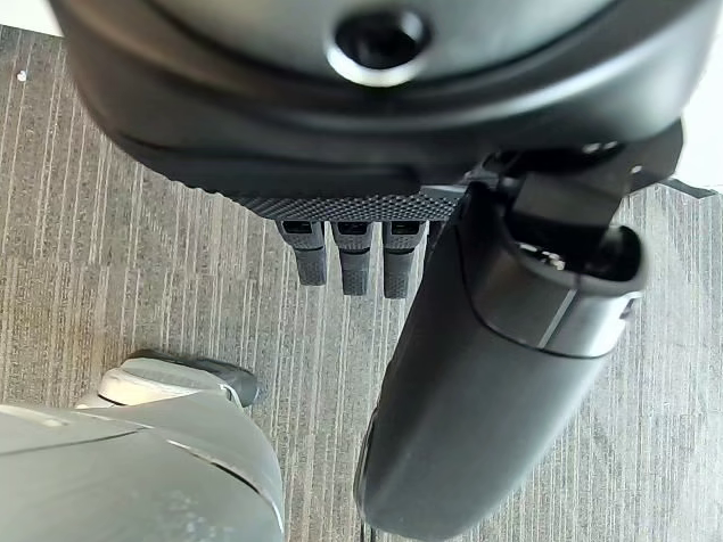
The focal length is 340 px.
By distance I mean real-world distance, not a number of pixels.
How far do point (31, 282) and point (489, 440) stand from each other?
716 mm

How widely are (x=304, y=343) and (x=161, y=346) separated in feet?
0.742

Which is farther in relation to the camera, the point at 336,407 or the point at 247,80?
the point at 336,407

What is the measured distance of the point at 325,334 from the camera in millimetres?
612

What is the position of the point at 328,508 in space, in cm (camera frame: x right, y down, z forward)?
(-5.7, 41.7, 59.3)

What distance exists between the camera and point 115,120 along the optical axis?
55mm

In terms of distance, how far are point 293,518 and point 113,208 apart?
591 millimetres

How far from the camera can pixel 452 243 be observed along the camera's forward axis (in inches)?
2.53

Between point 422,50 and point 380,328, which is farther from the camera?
point 380,328

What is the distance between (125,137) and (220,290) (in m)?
0.573

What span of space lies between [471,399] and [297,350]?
563 mm

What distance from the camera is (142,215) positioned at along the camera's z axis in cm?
58.0

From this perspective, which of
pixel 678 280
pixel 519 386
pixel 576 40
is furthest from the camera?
pixel 678 280

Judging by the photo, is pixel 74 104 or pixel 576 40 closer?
pixel 576 40

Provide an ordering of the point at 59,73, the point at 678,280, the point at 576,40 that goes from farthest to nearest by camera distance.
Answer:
1. the point at 678,280
2. the point at 59,73
3. the point at 576,40

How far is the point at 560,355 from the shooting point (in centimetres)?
5.9

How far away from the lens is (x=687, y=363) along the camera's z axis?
0.872m

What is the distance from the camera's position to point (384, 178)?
0.061 metres

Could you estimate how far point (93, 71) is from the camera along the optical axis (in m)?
0.050

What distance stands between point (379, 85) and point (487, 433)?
0.067 metres

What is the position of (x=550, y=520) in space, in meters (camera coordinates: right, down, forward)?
(0.410, 0.543, 0.709)

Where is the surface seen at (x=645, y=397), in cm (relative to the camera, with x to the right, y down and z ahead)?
(70.9, 31.8, 81.9)

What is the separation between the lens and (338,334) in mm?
617
